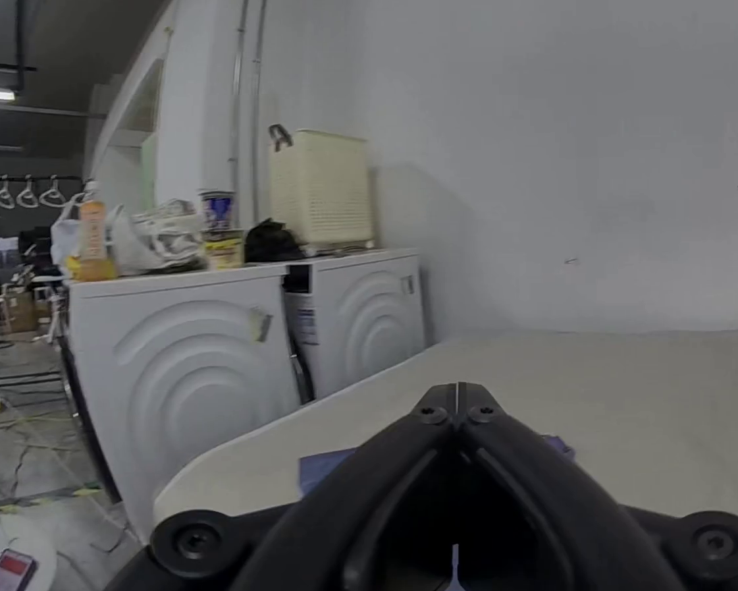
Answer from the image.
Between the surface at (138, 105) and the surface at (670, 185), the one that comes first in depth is the surface at (670, 185).
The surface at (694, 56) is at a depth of 28.7 inches.
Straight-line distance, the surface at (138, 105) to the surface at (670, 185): 158.0 inches.
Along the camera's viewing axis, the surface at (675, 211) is 36.1 inches out.
